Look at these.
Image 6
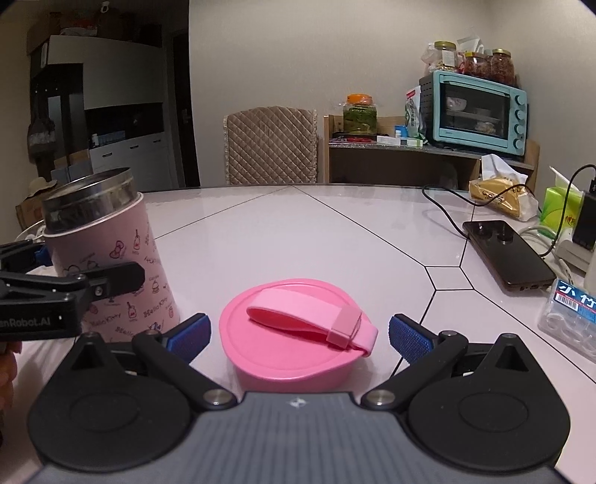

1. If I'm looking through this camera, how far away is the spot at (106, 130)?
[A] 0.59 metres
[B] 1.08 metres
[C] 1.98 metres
C
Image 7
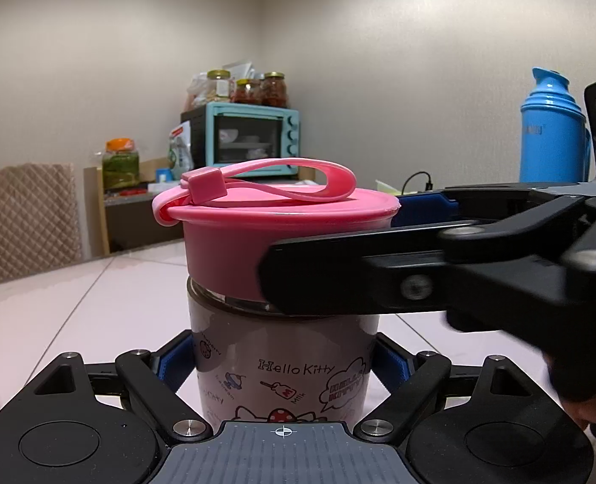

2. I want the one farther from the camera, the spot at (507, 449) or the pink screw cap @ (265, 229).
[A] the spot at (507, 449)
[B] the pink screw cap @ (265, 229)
B
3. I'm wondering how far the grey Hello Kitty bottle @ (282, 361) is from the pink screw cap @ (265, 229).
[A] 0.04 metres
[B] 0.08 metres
A
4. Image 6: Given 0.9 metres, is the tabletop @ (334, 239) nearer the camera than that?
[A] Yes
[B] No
A
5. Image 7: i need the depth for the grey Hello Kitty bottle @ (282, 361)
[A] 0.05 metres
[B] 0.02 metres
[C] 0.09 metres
C
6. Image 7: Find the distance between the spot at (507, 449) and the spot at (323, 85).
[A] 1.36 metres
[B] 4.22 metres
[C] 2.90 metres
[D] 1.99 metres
A
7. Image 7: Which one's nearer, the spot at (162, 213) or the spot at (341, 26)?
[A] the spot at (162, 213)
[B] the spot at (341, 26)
A
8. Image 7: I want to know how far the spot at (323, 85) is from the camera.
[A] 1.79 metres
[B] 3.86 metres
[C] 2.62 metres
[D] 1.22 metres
D
